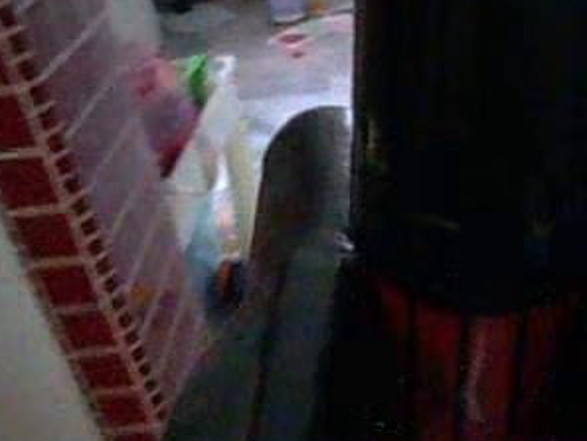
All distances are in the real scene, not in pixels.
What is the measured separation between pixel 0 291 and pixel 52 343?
6.2cm

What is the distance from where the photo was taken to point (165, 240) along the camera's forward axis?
81.8cm

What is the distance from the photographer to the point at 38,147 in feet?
1.98

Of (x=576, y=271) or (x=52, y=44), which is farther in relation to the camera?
(x=52, y=44)

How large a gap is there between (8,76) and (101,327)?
0.23m

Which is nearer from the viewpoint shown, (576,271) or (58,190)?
(576,271)

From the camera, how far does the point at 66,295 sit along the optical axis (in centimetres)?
68.7

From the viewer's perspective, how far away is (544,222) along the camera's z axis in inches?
2.54

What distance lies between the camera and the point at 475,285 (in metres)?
0.07

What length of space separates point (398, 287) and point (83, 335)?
66.7 cm

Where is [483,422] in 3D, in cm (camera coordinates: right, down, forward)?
(1.9, 2.0, 7.8)

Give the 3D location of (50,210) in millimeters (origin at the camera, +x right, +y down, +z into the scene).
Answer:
(-180, -8, 634)

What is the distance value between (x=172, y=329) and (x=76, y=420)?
4.58 inches

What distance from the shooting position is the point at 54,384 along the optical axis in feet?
2.50

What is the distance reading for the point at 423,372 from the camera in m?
0.08

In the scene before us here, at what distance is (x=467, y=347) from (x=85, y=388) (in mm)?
719

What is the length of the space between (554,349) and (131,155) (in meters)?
0.70

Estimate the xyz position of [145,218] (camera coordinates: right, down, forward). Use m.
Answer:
(-0.134, -0.003, 0.766)

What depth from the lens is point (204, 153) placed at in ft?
3.50

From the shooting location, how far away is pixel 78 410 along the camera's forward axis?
0.78 metres
